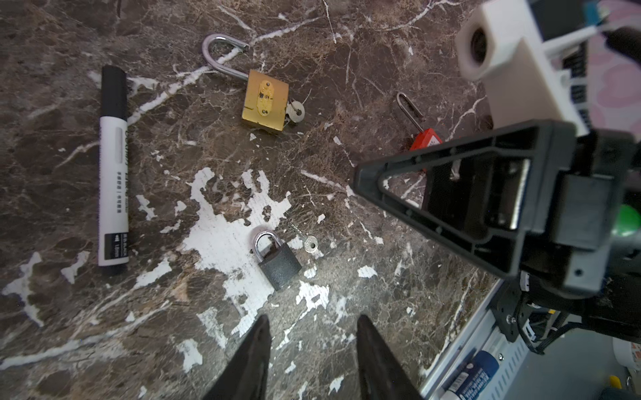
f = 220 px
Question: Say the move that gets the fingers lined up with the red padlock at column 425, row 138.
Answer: 0.151 metres to the right, 0.024 metres up

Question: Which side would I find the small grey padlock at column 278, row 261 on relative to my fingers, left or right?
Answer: left

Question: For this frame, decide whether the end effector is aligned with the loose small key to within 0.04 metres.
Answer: no

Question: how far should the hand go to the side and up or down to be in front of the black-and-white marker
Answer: 0.139 metres to the left, 0.036 metres up

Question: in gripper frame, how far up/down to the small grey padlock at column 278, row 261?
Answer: 0.052 metres down

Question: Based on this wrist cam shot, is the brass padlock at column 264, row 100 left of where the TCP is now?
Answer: yes

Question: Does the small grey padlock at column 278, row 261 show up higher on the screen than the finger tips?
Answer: yes

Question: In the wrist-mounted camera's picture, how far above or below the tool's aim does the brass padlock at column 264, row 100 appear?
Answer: 0.071 metres up

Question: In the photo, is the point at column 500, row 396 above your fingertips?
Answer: no

